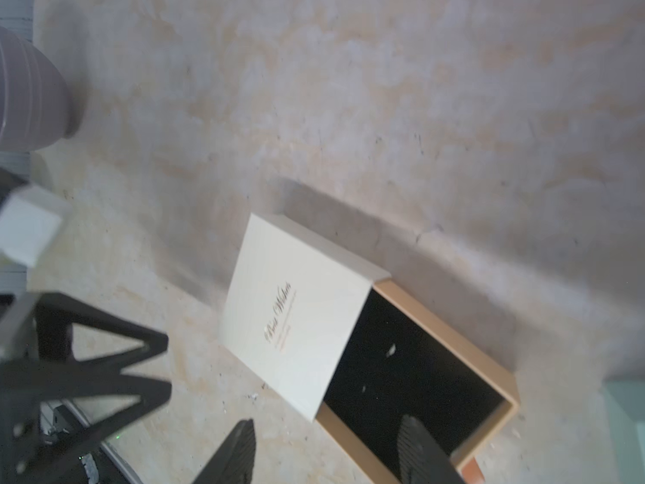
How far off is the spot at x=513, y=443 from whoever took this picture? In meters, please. It's 0.149 meters away.
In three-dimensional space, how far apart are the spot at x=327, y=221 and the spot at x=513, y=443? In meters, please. roughly 0.162 meters
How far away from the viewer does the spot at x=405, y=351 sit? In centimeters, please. Roughly 15.5 centimeters.
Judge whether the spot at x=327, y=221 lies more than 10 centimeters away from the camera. yes
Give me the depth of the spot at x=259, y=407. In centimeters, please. About 24.0 centimeters.
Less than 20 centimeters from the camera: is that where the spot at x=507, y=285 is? yes
